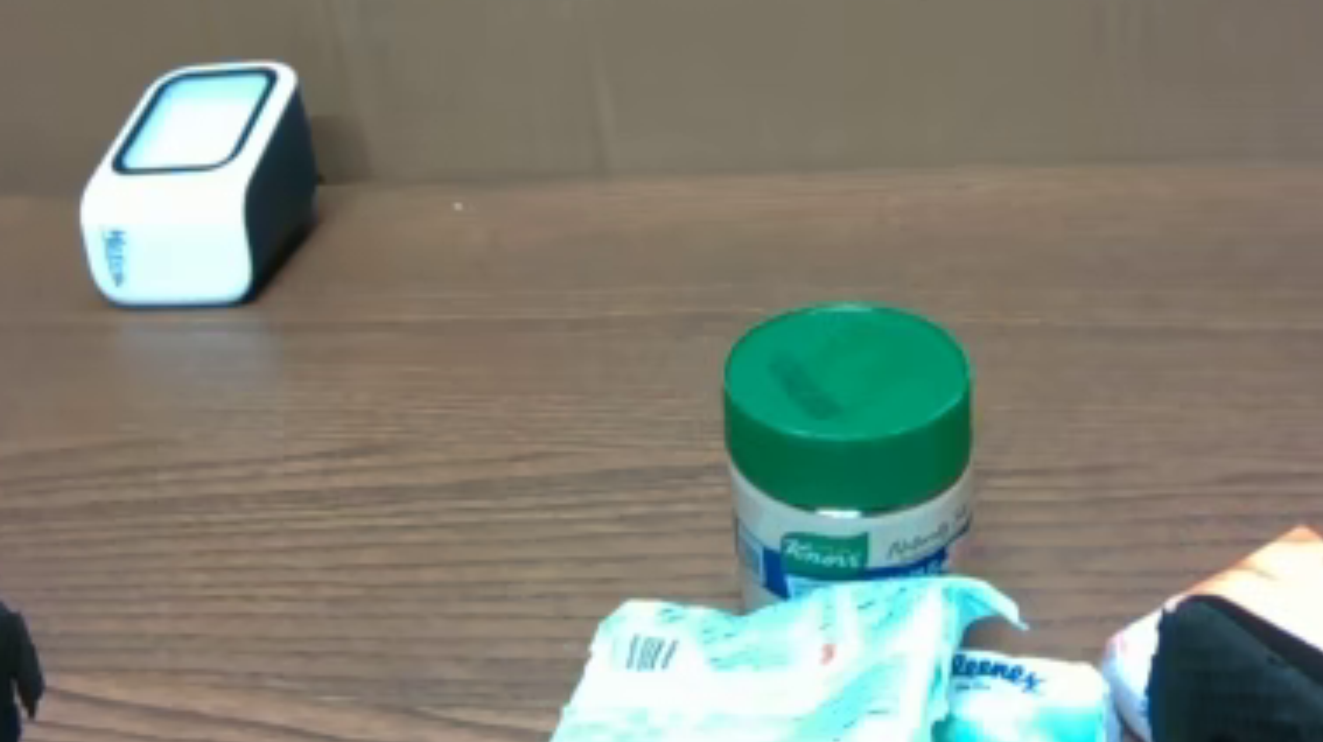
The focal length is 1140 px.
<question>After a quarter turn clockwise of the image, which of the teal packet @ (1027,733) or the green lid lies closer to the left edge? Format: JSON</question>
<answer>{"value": "the teal packet"}</answer>
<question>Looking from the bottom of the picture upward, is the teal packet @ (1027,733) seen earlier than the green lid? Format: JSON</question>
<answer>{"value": "yes"}</answer>
